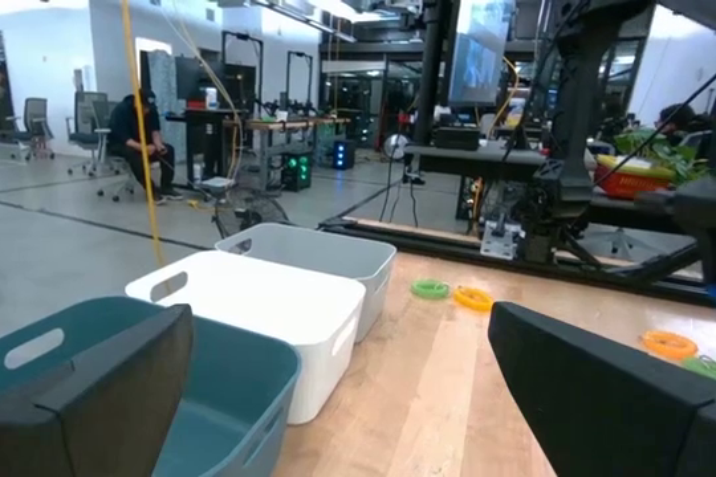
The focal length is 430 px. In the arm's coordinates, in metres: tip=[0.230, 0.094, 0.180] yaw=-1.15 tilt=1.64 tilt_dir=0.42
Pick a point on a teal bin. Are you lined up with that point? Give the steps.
Teal bin: pixel (228, 428)
Spot straight below the gripper: below the picture
Offset right in the picture ~ -0.058 m
Offset up in the picture ~ 0.176 m
Picture right, in the arm's axes = (cos(yaw), sin(yaw)) = (cos(-1.15), sin(-1.15)) = (0.408, -0.913)
Picture up, in the arm's axes = (-sin(yaw), cos(yaw)) = (0.913, 0.408)
Move = offset right * picture right + offset up * picture up = -0.058 * (0.408, -0.913) + 0.176 * (0.913, 0.408) = (0.137, 0.125) m
Goal = tip + move = (0.230, 0.094) + (0.137, 0.125) = (0.367, 0.219) m
Length of the move = sqrt(0.137**2 + 0.125**2) = 0.185 m
Lined up (within 0.02 m)? 0.185 >= 0.02, so no
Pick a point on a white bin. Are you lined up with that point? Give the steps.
White bin: pixel (292, 304)
Spot straight below the gripper: below the picture
Offset right in the picture ~ -0.014 m
Offset up in the picture ~ 0.315 m
Picture right, in the arm's axes = (cos(yaw), sin(yaw)) = (cos(-1.15), sin(-1.15)) = (0.408, -0.913)
Picture up, in the arm's axes = (-sin(yaw), cos(yaw)) = (0.913, 0.408)
Move = offset right * picture right + offset up * picture up = -0.014 * (0.408, -0.913) + 0.315 * (0.913, 0.408) = (0.282, 0.141) m
Goal = tip + move = (0.230, 0.094) + (0.282, 0.141) = (0.512, 0.235) m
Length of the move = sqrt(0.282**2 + 0.141**2) = 0.315 m
Lined up (within 0.02 m)? 0.315 >= 0.02, so no
